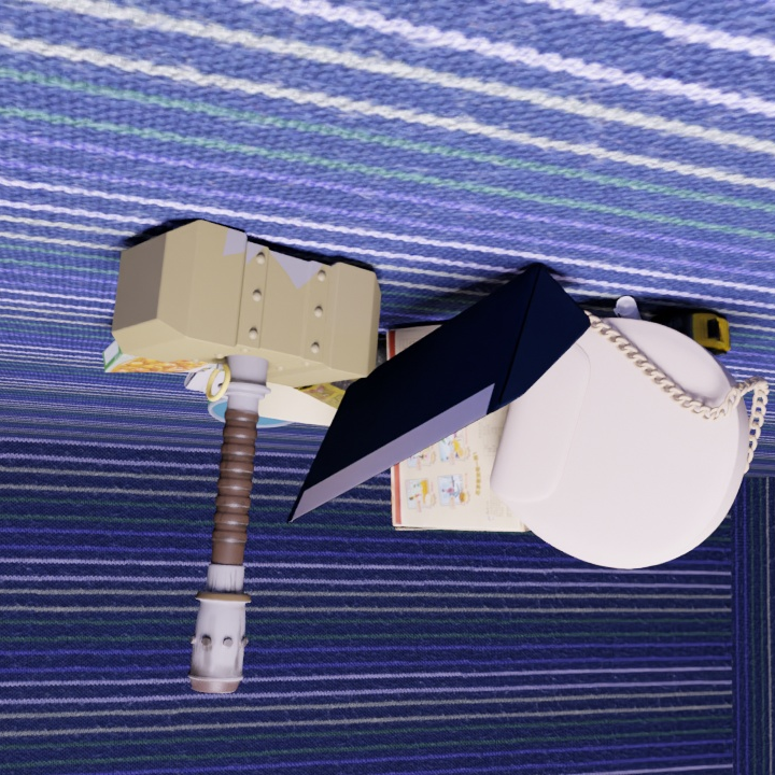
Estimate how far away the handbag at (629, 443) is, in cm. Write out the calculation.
Endpoints: (687, 337), (565, 554)
True size ≈ 21.6 cm
Size in pixels = √((687 − 565)² + (554 − 337)²) = 249 px
Focal length ≈ 990 px
Distance = focal length × true size / size in pixels = 990 × 21.6 / 249 = 85.9 cm
